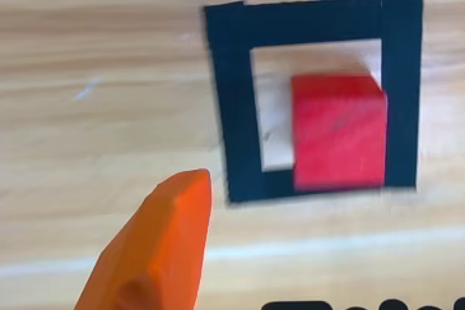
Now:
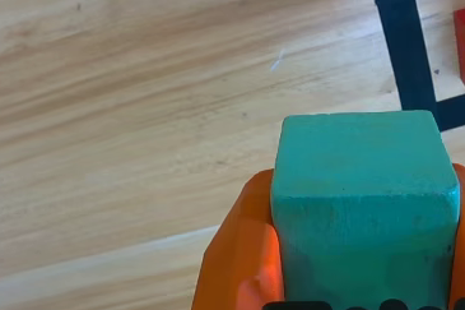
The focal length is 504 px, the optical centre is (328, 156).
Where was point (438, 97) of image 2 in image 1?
[266, 165]
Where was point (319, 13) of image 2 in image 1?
[142, 45]
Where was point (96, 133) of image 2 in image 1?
out of view
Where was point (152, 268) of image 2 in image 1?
out of view
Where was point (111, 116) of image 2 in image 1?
out of view
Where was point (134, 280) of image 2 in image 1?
out of view
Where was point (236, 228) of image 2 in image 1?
on the gripper
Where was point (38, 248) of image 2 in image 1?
out of view
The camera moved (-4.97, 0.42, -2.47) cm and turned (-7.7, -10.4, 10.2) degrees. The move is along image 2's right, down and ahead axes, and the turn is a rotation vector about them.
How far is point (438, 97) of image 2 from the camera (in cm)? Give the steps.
In image 1: (266, 165)
Lens distortion: small
Without the rotation = (266, 165) rotated by (7.7, 10.4, -10.2) degrees = (354, 100)
Shift in x = 354 − 438 = -84 px
Pixels from centre = 354 − 328 = 26 px
Depth = (focal length × move right − pixels from centre × move ahead) / shift = (504 × (-4.97) − 26 × (-2.47)) / (-84) = (-2504.88 − (-64.22)) / (-84) = -2440.66 / (-84) = 29.1 cm
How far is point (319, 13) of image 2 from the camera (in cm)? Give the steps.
In image 1: (142, 45)
Lens distortion: small
Without the rotation = (142, 45) rotated by (7.7, 10.4, -10.2) degrees = (214, 6)
Shift in x = 214 − 319 = -105 px
Pixels from centre = 214 − 328 = -114 px
Depth = (focal length × move right − pixels from centre × move ahead) / shift = (504 × (-4.97) − (-114) × (-2.47)) / (-105) = (-2504.88 − 281.58) / (-105) = -2786.46 / (-105) = 26.5 cm
